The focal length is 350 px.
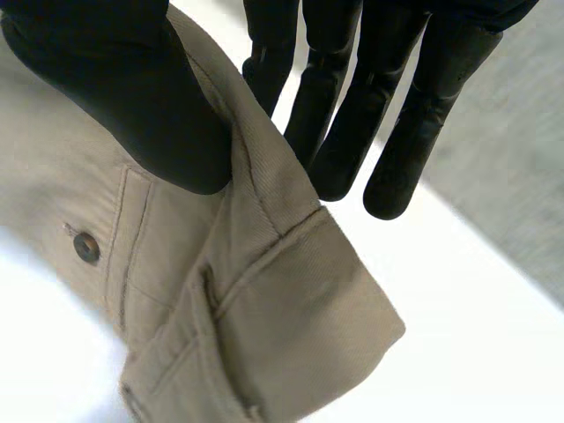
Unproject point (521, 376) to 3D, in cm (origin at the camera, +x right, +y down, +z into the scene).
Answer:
(34.6, 24.0, 49.1)

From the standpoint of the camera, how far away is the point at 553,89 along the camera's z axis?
0.537m

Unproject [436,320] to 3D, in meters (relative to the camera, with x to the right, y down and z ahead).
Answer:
(0.226, 0.160, 0.493)

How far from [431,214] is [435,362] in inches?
10.50

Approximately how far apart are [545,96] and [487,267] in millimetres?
292

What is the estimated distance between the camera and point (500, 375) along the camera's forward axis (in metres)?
0.479

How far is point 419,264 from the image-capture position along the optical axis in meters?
0.537

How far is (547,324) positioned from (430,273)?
0.765 ft

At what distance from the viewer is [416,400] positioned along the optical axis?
0.414 m

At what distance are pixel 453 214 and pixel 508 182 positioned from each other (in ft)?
0.345

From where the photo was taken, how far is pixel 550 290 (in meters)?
0.616

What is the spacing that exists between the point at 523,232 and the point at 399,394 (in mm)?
402

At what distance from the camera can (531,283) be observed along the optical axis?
626 millimetres

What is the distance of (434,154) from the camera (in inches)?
26.51

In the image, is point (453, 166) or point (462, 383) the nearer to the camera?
point (462, 383)

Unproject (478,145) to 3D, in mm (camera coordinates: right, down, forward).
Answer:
(361, -113, 622)

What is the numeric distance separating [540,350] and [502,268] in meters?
0.141

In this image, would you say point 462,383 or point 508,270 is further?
point 508,270

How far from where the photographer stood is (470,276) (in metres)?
0.571

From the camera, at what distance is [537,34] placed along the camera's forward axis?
532 millimetres

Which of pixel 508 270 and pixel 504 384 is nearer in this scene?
pixel 504 384
